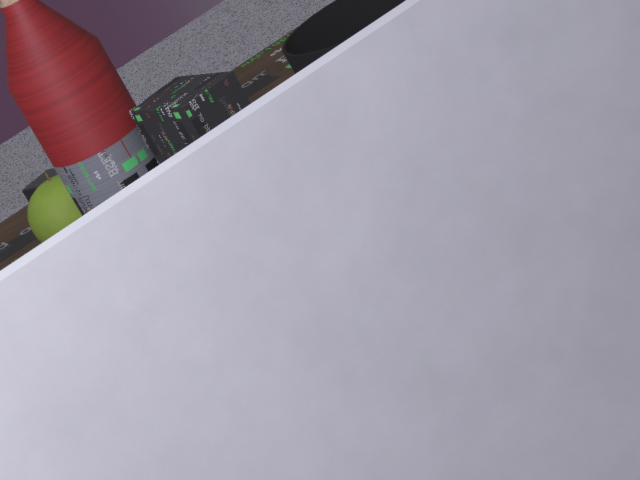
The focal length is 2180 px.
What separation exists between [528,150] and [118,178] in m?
0.44

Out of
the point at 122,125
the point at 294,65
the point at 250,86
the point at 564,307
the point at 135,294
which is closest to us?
the point at 135,294

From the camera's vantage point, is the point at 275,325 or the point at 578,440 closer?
the point at 275,325

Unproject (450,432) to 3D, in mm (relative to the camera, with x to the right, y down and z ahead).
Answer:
(92, 135, 1534)

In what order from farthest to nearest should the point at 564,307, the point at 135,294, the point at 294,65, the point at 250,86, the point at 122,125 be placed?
the point at 250,86
the point at 294,65
the point at 122,125
the point at 564,307
the point at 135,294

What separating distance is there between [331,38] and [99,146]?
40.1 cm

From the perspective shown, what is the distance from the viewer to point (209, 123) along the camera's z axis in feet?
5.85

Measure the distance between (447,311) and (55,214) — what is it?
71.0 centimetres

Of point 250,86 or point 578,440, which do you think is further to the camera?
point 250,86

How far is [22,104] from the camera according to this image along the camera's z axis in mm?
1838

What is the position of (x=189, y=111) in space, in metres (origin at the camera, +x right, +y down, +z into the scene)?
(-0.106, -0.104, 1.772)

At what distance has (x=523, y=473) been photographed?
1564 millimetres

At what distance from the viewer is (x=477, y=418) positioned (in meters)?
1.54

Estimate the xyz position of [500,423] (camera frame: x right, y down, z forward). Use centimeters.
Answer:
(12.8, 13.0, 155.1)

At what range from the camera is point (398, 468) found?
1.52 metres

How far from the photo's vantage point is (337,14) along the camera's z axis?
7.097 feet

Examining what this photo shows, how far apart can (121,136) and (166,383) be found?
449 millimetres

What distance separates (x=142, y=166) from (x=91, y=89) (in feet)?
0.26

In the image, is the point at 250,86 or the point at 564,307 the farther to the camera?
the point at 250,86

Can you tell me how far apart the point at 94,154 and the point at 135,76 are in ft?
15.51

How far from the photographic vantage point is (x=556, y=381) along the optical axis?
1.57 meters

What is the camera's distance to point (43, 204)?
2.14 m

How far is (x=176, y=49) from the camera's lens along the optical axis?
658.4 centimetres
